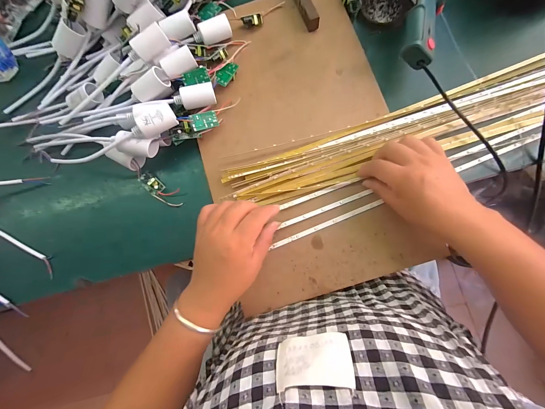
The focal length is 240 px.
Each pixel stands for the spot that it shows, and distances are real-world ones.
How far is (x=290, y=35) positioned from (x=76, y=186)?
14.98 inches

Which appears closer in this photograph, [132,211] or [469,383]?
[469,383]

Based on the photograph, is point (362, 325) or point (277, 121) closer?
point (362, 325)

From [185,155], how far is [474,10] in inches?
18.48

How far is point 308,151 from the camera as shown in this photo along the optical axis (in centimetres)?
32.1

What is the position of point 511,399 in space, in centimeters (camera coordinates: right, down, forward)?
(15.0, 12.2, 15.2)

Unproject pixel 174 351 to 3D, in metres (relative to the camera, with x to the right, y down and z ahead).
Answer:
(-0.100, 0.149, 0.246)

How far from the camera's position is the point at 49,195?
0.350 m

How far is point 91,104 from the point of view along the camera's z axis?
335mm

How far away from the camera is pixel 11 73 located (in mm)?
384

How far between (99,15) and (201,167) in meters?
0.239

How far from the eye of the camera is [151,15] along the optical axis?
1.057 feet

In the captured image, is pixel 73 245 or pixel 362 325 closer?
pixel 362 325

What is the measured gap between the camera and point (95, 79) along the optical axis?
346 mm

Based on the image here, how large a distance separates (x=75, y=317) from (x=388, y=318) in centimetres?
161.9

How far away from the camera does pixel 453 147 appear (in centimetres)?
31.4

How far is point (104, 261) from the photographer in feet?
1.110

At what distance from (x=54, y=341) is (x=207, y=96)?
1.551 m

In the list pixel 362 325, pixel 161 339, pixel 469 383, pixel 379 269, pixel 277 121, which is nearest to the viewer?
pixel 469 383

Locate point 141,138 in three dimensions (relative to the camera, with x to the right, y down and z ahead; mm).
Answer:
(-163, -82, 301)

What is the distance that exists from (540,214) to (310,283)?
922 millimetres

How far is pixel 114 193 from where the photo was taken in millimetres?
351

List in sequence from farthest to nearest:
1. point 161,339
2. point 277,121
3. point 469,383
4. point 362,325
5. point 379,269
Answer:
1. point 277,121
2. point 379,269
3. point 161,339
4. point 362,325
5. point 469,383
